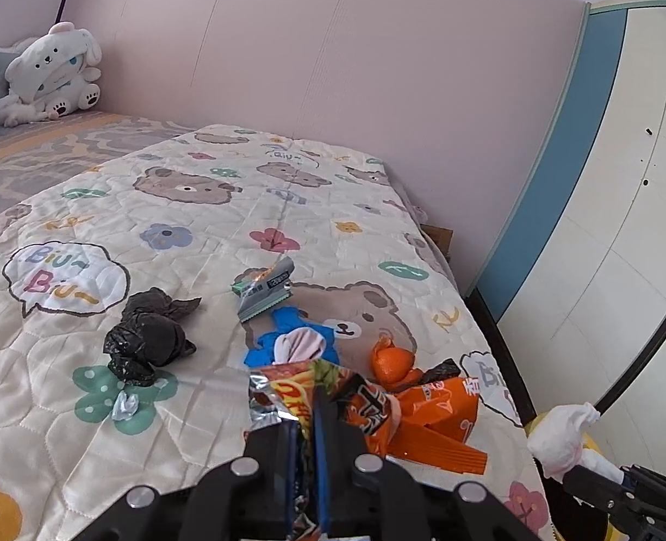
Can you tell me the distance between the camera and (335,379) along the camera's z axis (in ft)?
0.429

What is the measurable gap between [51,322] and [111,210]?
29.6 centimetres

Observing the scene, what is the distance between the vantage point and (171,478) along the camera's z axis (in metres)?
0.172

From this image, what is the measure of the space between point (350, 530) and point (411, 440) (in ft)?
0.293

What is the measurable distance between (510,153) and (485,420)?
1.613 metres

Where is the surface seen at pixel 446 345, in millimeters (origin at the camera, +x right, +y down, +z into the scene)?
(161, 100, 441)

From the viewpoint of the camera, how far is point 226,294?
37.2cm

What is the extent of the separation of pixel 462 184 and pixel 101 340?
1.716m

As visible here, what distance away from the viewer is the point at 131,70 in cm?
138.9

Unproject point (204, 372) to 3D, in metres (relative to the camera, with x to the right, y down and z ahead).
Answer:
(-0.112, 0.088, 0.267)

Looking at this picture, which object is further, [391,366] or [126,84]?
[126,84]

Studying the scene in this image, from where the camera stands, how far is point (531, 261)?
1375mm

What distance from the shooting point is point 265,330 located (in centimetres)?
33.9

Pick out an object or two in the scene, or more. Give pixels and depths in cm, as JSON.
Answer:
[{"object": "crumpled red-orange foil snack wrapper", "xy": [282, 389], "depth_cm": 11.1}, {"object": "grey-green wrapper", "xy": [266, 288], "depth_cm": 34.4}, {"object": "small silver foil scrap", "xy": [125, 404], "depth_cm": 20.6}, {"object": "black plastic bag", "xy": [151, 337], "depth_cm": 23.2}]

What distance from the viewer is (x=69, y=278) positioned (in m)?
0.298

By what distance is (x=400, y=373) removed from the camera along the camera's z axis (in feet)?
1.053

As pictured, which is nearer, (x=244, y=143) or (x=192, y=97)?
(x=244, y=143)

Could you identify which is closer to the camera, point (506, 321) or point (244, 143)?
point (244, 143)
